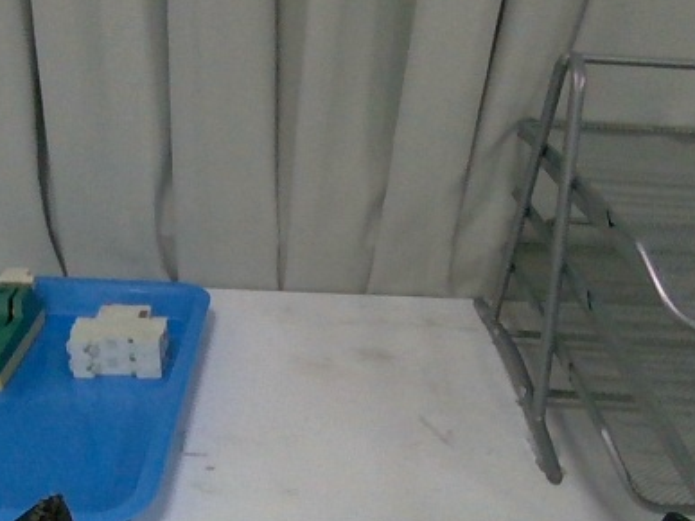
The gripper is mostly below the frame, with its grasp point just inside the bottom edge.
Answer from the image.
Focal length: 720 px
How far do the fingertips need to slide left or right to match up with the rack at pixel 557,275, in mm? Answer in JSON. Count right as positive.
Answer: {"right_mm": 177}
Along the approach vector, what's the offset from the TCP to the rack at pixel 557,275, in mm? Answer in JSON.
Answer: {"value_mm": 374}
